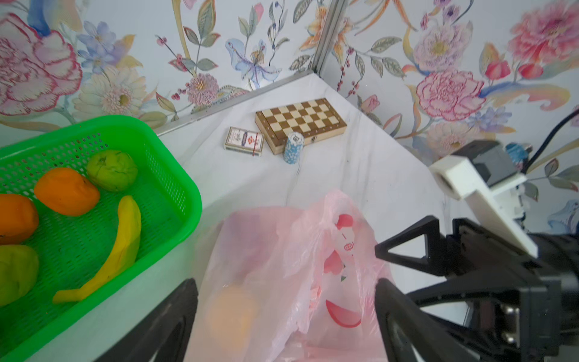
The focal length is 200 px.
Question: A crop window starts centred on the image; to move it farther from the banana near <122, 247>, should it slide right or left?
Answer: Right.

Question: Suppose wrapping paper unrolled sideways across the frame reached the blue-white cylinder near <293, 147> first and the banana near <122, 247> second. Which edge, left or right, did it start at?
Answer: Right.

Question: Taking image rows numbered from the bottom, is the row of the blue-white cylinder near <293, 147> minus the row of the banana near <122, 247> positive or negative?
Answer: Positive.

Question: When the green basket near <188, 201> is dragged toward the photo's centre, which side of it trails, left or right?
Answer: Left.

